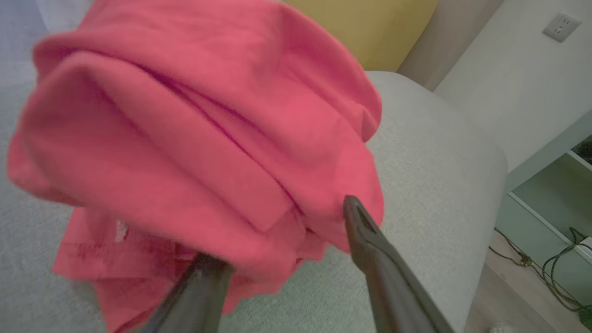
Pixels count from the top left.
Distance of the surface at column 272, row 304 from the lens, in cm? 15.6
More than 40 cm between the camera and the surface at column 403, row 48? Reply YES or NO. YES
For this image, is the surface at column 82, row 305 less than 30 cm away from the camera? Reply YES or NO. YES
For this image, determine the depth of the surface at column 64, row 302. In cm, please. 13.3
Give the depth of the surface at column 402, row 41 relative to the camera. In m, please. 0.877
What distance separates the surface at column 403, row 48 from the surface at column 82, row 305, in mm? 1113
